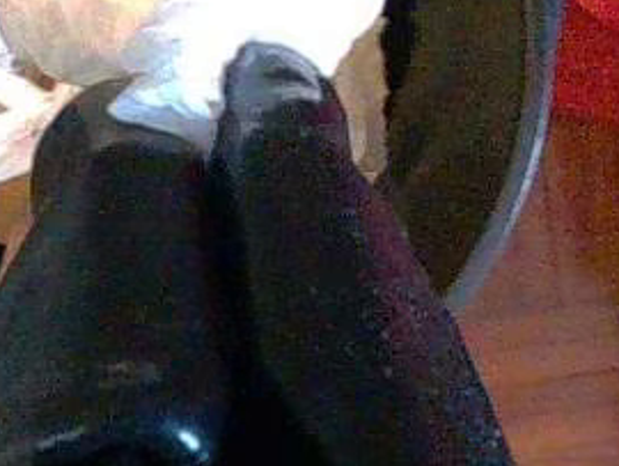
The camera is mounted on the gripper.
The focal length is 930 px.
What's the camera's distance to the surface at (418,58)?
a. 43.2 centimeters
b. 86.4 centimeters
a.

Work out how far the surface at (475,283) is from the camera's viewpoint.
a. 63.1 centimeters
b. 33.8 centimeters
b.

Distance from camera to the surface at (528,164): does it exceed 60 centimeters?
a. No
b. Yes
a.

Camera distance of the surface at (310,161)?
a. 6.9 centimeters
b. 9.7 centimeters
a.

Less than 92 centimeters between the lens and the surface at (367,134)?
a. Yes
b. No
a.

